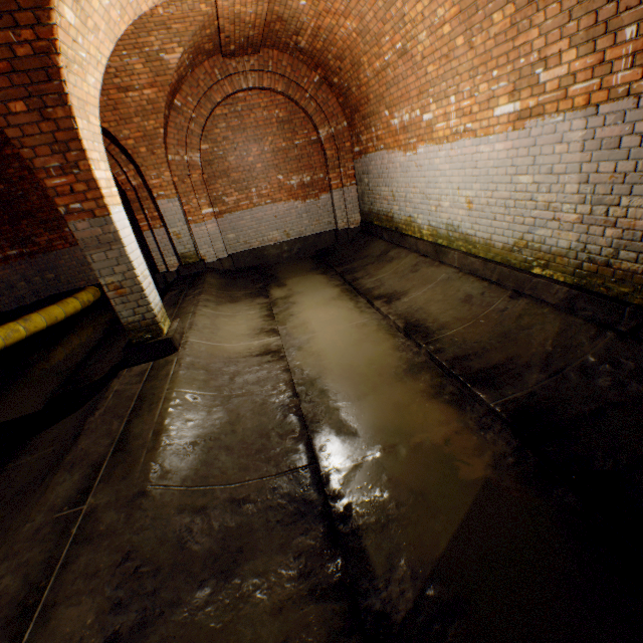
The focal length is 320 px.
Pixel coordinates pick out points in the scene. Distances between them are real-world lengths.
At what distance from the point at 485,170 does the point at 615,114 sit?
1.57 metres

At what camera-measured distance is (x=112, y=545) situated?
202 centimetres

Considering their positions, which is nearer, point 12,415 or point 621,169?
point 621,169

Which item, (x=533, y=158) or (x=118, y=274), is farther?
(x=118, y=274)

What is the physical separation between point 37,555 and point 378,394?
294cm

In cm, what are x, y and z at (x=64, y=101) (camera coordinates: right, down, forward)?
(-244, -209, 305)

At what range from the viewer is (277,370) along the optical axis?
4.10 meters

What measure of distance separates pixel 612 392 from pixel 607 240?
4.59 feet

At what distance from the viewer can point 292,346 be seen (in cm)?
486

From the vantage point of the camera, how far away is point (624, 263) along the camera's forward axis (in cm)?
290

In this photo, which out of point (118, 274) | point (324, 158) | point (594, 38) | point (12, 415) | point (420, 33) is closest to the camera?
point (594, 38)

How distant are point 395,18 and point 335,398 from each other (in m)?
5.17

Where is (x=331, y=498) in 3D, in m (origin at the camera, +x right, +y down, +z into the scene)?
(0.08, 1.40, 2.54)

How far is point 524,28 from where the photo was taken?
3.08 metres

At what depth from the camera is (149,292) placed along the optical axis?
4.14 m

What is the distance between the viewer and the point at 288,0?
517 cm

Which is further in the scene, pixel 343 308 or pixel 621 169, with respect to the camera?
pixel 343 308

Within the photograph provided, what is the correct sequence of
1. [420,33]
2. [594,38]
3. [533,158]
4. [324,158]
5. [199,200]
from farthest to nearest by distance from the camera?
[324,158] > [199,200] > [420,33] > [533,158] > [594,38]

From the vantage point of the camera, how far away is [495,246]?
4.38 meters

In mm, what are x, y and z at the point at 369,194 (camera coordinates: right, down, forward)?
(1208, -3218, 8141)

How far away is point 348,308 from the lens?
569cm

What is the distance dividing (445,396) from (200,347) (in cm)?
324

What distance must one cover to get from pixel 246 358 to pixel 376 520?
272cm
